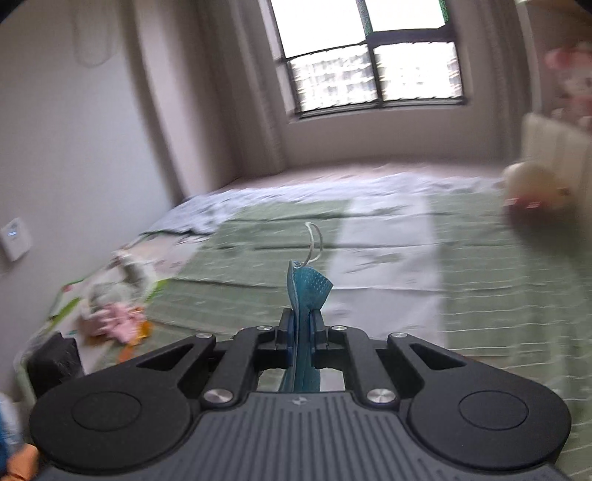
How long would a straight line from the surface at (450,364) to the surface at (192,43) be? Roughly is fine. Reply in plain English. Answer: 249 cm
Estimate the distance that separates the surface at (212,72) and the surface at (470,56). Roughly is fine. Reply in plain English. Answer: Looks like 201 cm.
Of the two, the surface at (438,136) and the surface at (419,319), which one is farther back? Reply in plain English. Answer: Farther: the surface at (438,136)
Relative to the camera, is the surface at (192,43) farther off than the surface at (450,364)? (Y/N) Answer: Y.
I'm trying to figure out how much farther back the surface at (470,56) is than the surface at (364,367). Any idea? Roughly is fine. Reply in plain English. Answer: About 122 cm.
